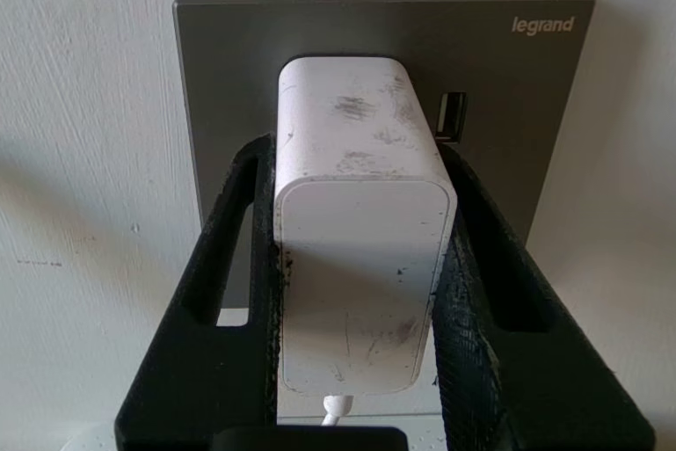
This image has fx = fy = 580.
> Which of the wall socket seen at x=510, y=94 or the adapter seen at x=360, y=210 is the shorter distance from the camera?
The adapter
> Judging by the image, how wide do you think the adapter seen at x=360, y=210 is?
1 in
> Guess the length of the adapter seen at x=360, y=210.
3 in
